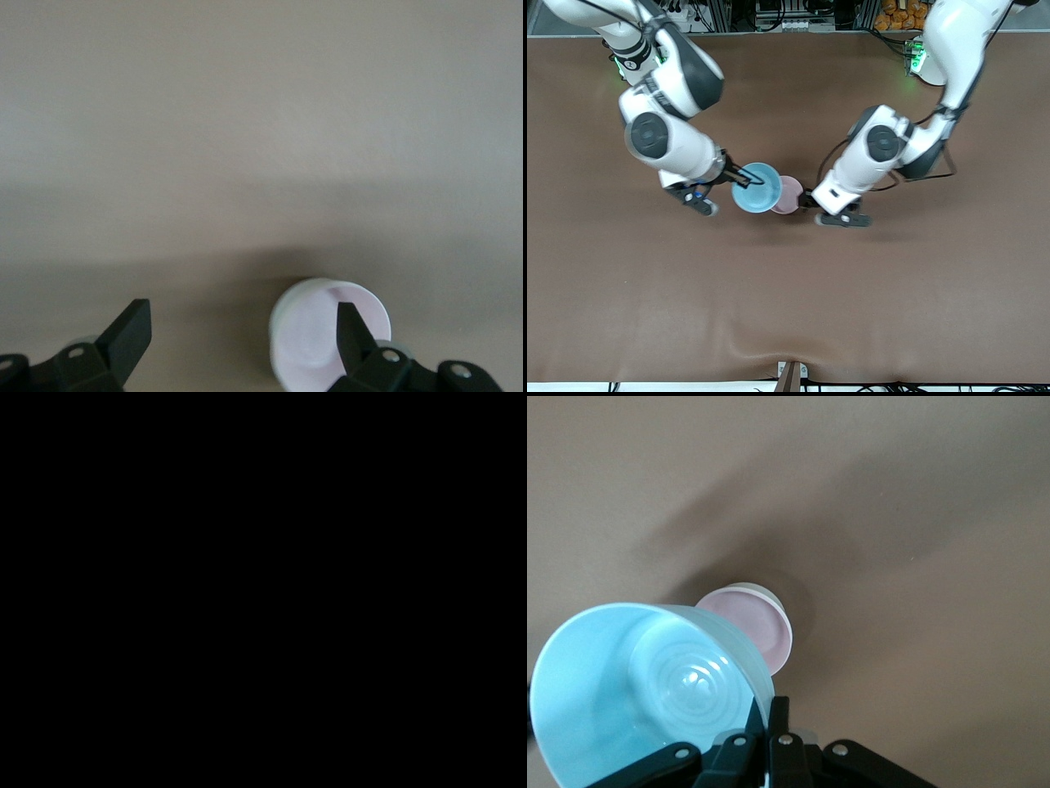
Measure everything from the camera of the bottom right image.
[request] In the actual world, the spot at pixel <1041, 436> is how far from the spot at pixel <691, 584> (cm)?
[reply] 39.0 cm.
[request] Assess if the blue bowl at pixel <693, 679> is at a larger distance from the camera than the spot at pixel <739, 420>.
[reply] Nope.
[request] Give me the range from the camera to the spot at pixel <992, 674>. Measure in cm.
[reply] 39.7 cm.
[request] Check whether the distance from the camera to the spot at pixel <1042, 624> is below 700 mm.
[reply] Yep.
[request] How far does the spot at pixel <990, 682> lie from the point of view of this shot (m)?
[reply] 0.402 m.
